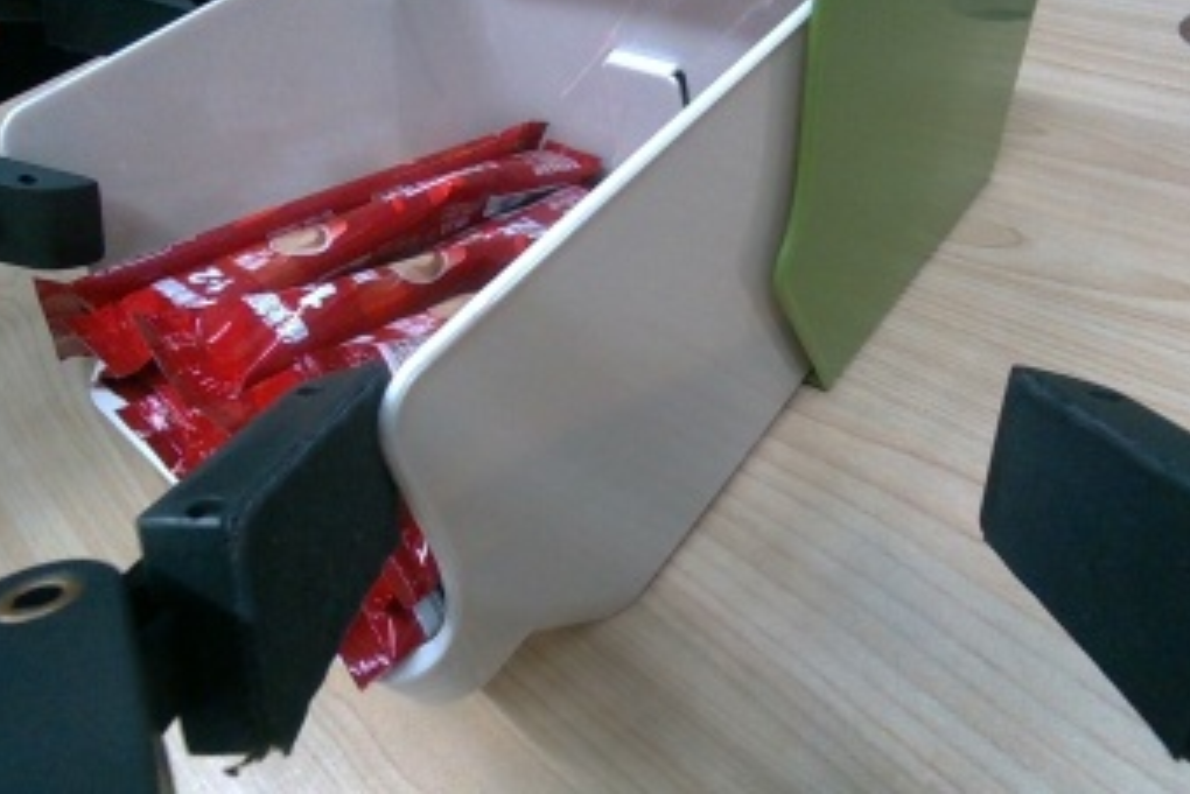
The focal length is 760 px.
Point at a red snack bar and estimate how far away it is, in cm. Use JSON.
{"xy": [390, 225], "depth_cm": 19.6}
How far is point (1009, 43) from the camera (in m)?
0.220
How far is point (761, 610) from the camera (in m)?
0.180
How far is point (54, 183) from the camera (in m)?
0.155
